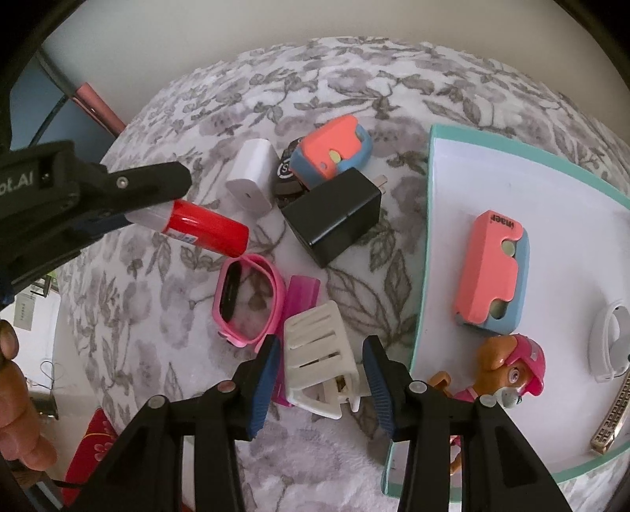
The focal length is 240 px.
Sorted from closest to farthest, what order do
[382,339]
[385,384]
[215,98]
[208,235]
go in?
[385,384], [208,235], [382,339], [215,98]

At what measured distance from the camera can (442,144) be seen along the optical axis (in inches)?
5.68

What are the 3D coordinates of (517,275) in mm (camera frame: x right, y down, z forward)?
(110, -1, 102)

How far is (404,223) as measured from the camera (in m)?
0.151

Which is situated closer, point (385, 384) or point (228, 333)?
point (385, 384)

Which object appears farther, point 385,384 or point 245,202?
point 245,202

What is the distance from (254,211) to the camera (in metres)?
0.186

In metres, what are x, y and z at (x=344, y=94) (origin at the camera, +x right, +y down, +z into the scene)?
(0.027, -0.197, 0.205)

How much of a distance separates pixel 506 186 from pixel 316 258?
15.6cm

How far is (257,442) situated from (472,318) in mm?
152

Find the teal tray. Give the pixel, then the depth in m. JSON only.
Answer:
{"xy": [429, 236], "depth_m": 0.113}

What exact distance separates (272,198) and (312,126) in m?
0.093

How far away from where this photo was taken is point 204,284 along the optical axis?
0.179 metres

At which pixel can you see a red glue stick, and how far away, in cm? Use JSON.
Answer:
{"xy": [204, 229], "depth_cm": 10.5}

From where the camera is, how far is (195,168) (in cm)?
23.0

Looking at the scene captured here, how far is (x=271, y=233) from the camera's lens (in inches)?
6.88

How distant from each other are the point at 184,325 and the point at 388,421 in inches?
6.68

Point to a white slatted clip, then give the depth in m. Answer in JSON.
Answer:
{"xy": [319, 355], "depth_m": 0.101}

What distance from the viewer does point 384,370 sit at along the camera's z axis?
0.276ft

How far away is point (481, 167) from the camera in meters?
0.143
